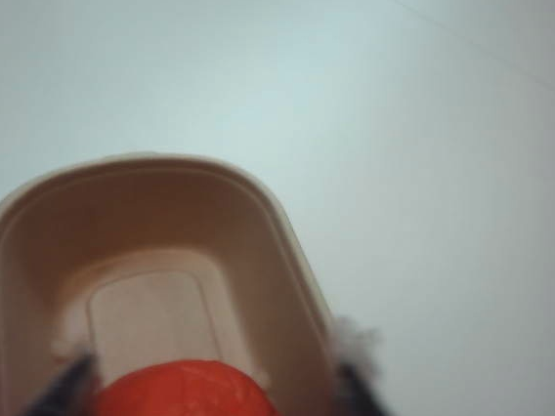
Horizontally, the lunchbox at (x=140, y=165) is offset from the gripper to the left.
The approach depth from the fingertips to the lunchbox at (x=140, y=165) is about 106 millimetres.
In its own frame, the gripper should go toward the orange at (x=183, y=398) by 9 millimetres left and 21 millimetres down.
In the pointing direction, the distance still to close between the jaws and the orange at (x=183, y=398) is 9 millimetres.
